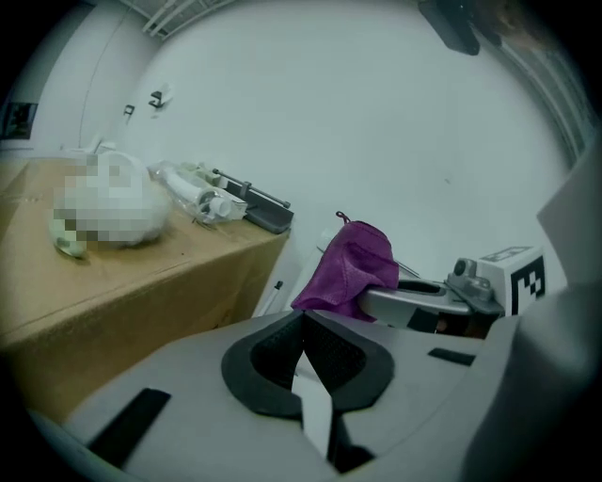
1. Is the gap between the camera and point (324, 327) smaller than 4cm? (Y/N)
N
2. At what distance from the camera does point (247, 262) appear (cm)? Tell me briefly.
Close to 26.7cm.
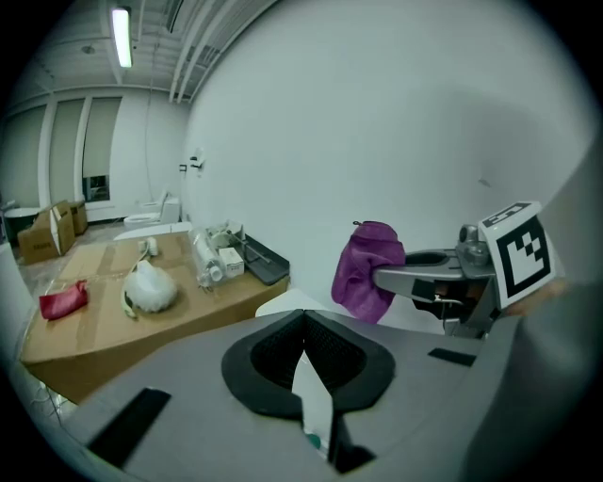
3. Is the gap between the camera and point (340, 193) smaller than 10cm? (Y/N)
N
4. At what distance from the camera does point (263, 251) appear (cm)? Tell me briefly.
Close to 55.4cm.
